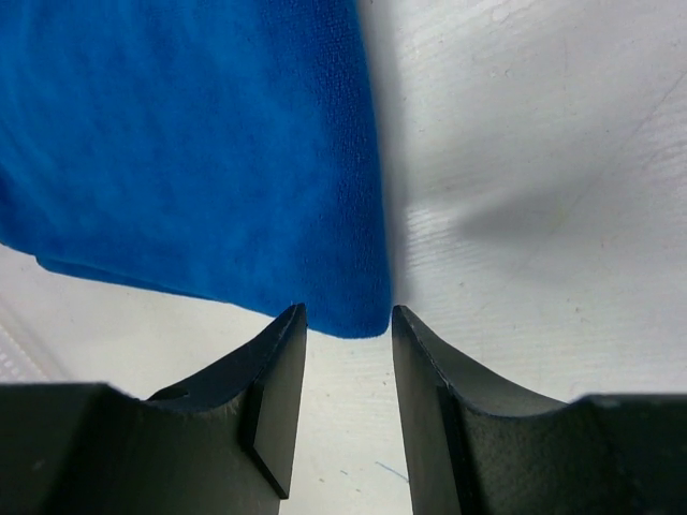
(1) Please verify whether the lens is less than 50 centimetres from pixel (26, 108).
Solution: Yes
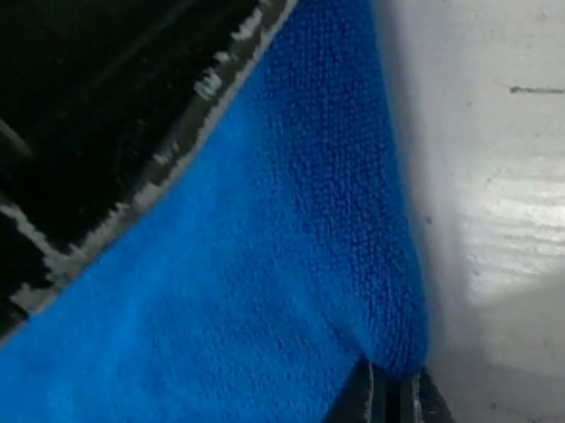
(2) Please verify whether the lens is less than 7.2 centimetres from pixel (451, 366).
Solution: No
